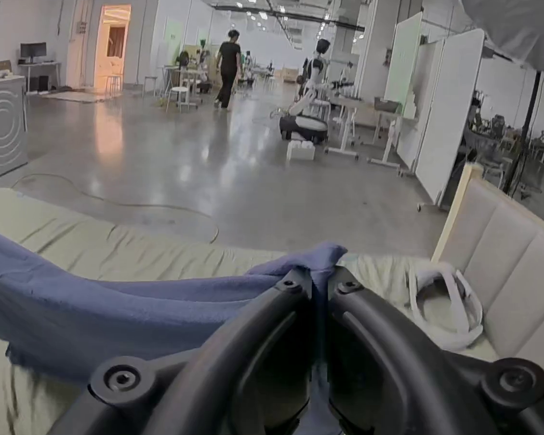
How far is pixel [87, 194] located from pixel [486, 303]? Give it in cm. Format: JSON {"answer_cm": 253.9}
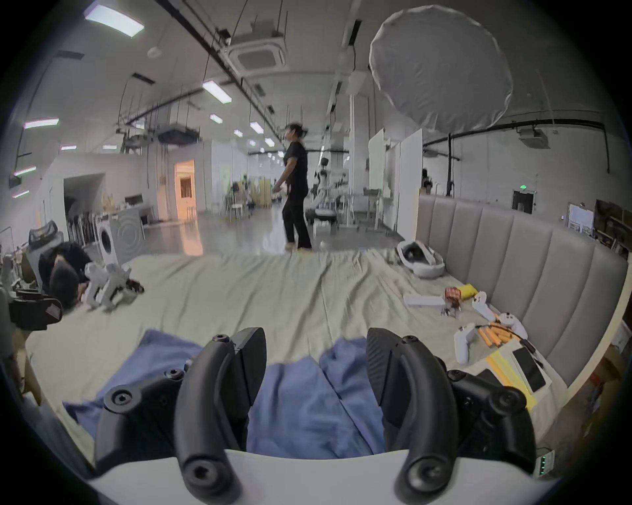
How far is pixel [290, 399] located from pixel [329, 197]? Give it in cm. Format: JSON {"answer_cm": 421.3}
